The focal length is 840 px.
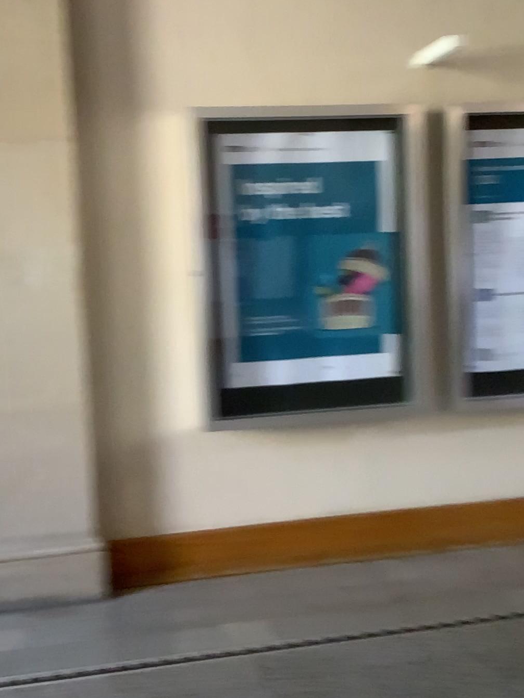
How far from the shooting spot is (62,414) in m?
3.78

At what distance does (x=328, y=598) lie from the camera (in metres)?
3.76

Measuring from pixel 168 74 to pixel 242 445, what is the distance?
1.79m

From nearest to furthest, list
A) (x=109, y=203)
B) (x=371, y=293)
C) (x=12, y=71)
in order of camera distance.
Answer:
(x=12, y=71) → (x=109, y=203) → (x=371, y=293)

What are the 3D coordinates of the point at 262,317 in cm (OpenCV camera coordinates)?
(0, -15, 395)

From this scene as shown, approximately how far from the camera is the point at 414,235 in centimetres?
411

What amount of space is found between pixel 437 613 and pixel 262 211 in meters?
1.92

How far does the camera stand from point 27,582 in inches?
148

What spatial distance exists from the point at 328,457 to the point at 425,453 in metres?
0.52

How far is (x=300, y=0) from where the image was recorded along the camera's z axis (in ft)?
12.7

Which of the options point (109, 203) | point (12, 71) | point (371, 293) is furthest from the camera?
point (371, 293)

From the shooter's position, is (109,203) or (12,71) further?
(109,203)

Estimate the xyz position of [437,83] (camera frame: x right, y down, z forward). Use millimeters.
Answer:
(871, -1319, 4083)

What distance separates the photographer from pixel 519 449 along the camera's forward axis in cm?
442

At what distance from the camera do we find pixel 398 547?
4.27m

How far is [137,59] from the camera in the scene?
147 inches

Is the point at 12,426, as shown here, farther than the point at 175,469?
No

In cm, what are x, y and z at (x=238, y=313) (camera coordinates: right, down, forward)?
(-11, -17, 392)

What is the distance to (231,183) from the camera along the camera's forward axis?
12.6ft

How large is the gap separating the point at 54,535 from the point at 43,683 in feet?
2.60

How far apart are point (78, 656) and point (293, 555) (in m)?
1.22

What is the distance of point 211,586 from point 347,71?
252 centimetres

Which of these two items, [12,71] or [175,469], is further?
[175,469]
